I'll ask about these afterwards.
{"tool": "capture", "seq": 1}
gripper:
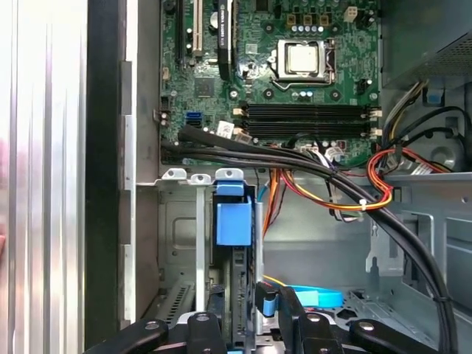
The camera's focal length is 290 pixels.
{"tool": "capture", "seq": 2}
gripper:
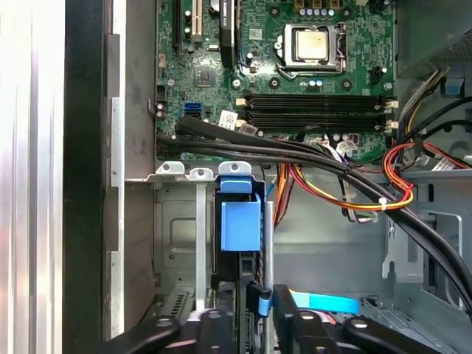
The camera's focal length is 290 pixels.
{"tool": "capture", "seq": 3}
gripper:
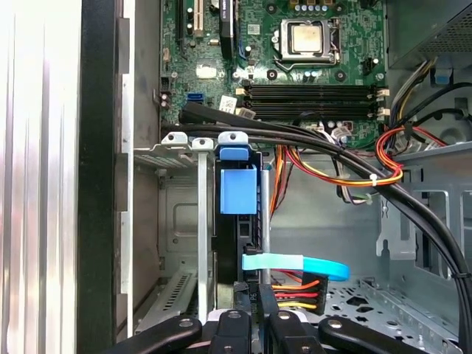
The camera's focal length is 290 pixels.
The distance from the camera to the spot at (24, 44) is 329 millimetres.
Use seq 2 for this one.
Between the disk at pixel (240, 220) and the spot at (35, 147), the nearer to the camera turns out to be the disk at pixel (240, 220).
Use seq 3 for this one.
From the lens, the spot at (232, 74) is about 314 millimetres away.
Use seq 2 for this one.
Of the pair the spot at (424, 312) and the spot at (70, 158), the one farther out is the spot at (424, 312).
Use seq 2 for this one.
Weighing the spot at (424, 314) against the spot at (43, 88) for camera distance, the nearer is the spot at (424, 314).
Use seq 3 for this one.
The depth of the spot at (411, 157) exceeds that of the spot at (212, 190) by 92 millimetres.
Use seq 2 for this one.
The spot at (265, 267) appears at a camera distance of 165 millimetres.
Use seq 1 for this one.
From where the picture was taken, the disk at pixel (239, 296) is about 186 millimetres away.
